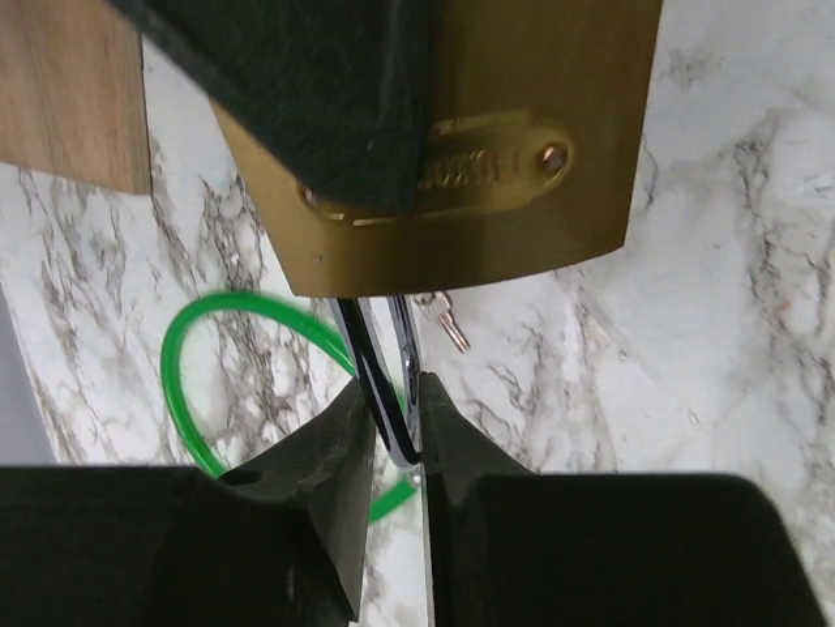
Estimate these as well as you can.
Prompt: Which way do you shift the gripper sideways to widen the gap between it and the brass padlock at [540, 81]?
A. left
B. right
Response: A. left

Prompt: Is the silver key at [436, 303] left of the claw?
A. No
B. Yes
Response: A. No

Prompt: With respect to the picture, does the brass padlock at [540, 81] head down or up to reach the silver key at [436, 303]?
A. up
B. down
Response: B. down

